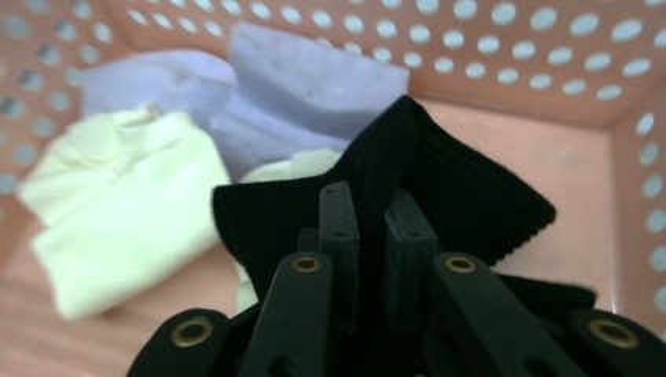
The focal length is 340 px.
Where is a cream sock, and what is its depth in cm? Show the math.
Location: (124, 204)
Opposite edges: (34, 240), (220, 160)
Size in pixels = √((220 - 34)² + (240 - 160)²) = 202 px
Actual size ≈ 8.3 cm
Distance from the camera = focal length · actual size / size in pixels = 340 · 8.3 / 202 = 14.0 cm
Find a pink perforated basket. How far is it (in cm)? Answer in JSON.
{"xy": [533, 134], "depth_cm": 17.0}
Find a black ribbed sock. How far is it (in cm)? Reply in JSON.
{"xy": [462, 181], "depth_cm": 12.1}
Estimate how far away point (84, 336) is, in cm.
14.4
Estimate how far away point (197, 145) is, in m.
0.135
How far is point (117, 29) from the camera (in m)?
0.187
